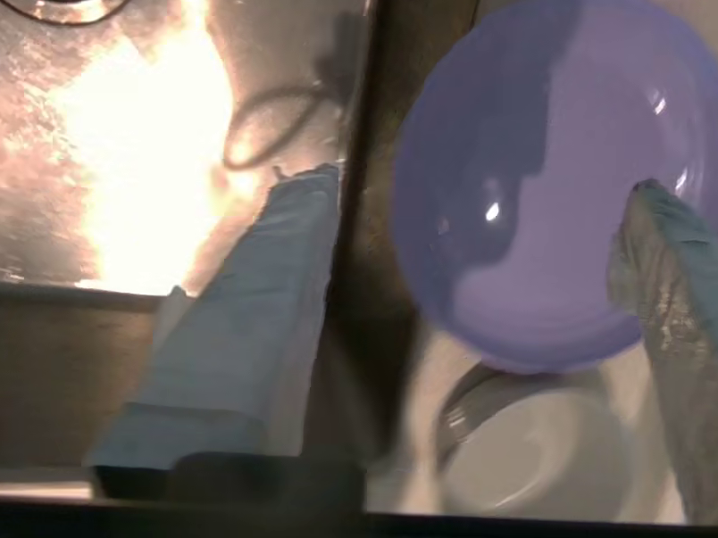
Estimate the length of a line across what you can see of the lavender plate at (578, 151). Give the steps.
Actual size ≈ 20.3 cm
Edges: (439, 324), (683, 21)
Apparent size = √((683 - 439)² + (324 - 21)²) = 389 px
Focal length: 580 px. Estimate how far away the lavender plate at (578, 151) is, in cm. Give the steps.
Depth = focal length · actual size / apparent size = 580 · 20.3 / 389 = 30.3 cm
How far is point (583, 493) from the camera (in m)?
0.359
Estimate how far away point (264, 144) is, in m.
0.514
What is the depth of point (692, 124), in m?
0.326
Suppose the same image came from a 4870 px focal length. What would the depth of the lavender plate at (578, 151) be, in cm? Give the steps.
Depth = focal length · actual size / apparent size = 4870 · 20.3 / 389 = 254.1 cm
